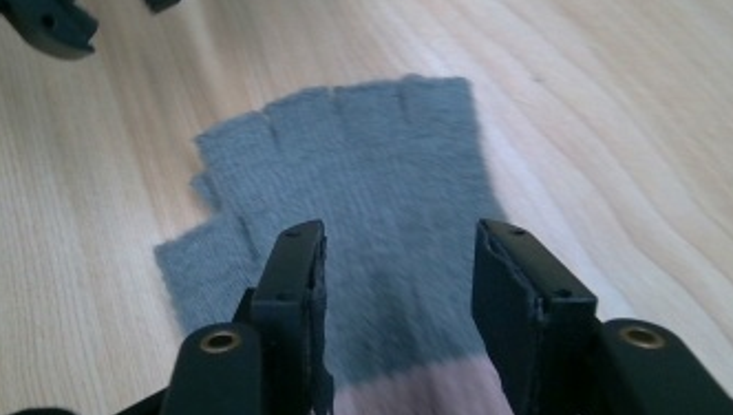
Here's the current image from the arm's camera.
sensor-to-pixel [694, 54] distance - 7.3 in
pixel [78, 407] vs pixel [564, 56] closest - Pixel [78, 407]
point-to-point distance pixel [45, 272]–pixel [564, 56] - 8.0 in
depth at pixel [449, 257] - 6.0 in
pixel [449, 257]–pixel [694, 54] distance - 5.0 in
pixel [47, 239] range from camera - 6.5 in
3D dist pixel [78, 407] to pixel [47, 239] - 2.3 in
